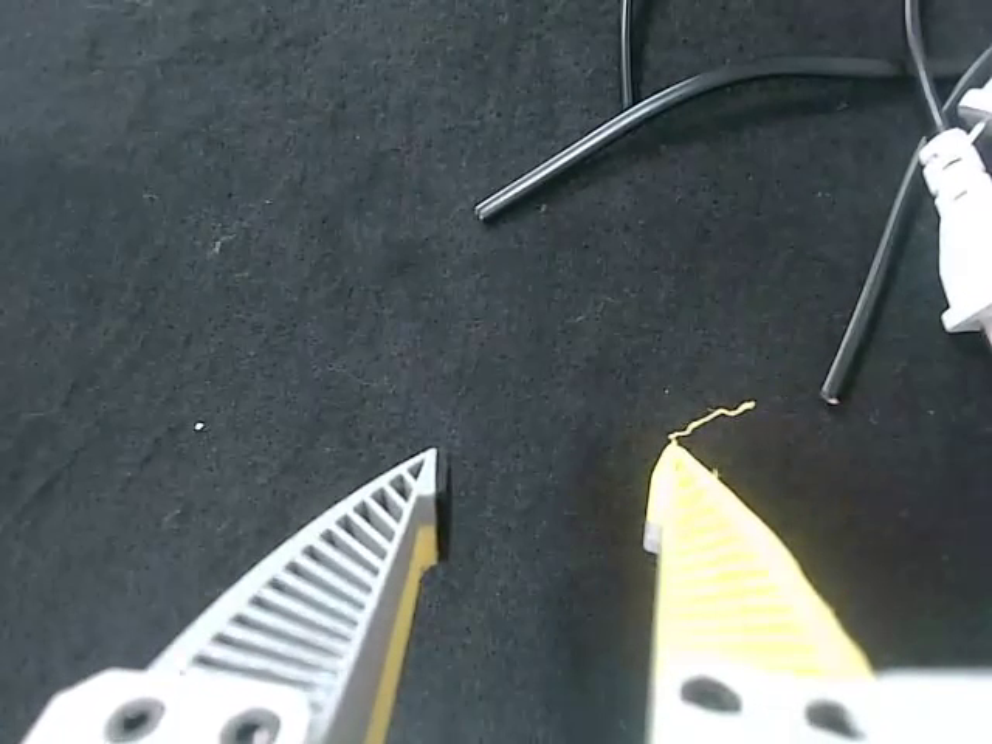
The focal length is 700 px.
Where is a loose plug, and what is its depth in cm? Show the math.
Position in the image: (960, 254)
Opposite edges: (950, 131), (977, 330)
Span in pixels = sqrt((977 - 950)^2 + (330 - 131)^2) = 201 px
Actual span: about 4.1 cm
Distance = focal length * actual span / span in pixels = 700 * 4.1 / 201 = 14.3 cm
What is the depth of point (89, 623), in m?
0.17
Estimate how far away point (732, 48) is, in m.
0.17
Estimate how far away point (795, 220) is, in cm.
15.6
